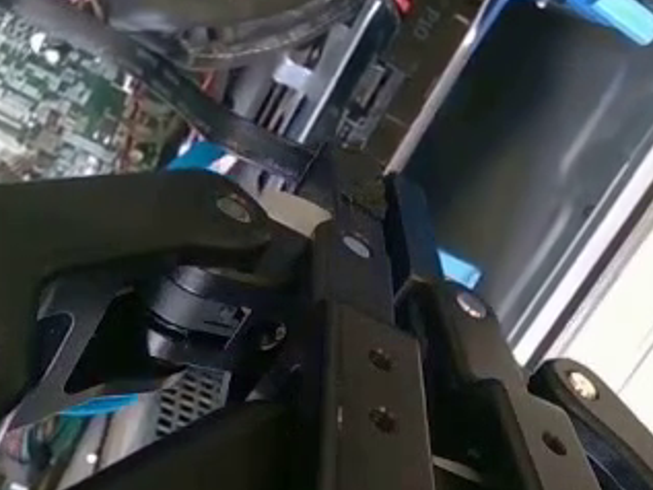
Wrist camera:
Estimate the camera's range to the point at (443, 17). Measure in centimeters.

The depth is 17.4 centimeters.

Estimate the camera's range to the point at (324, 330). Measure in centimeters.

The depth is 9.5 centimeters.

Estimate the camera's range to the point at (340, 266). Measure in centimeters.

The depth is 11.5 centimeters.

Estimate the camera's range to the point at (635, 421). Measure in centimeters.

The depth is 11.2 centimeters.

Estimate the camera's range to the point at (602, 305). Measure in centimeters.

The depth is 38.9 centimeters.

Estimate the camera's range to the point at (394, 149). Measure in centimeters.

The depth is 19.2 centimeters.

